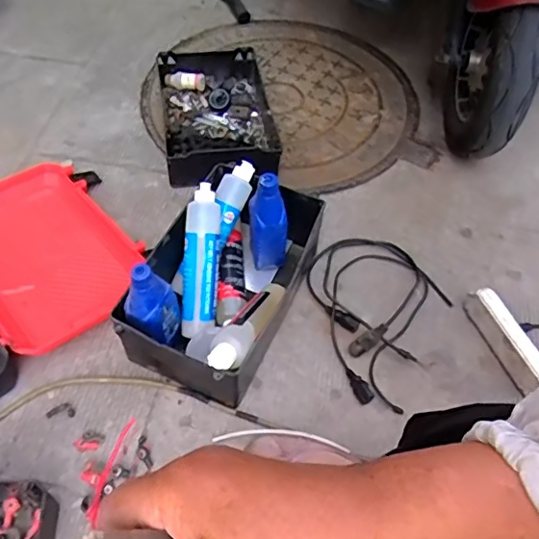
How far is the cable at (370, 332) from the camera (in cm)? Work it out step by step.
Edge pixels: (393, 243), (393, 412)
Actual span ~ 27.0 cm
Span in pixels = 412 - 243 = 169 px
Focal length ~ 550 px
Distance = focal length * actual span / span in pixels = 550 * 27.0 / 169 = 87.9 cm
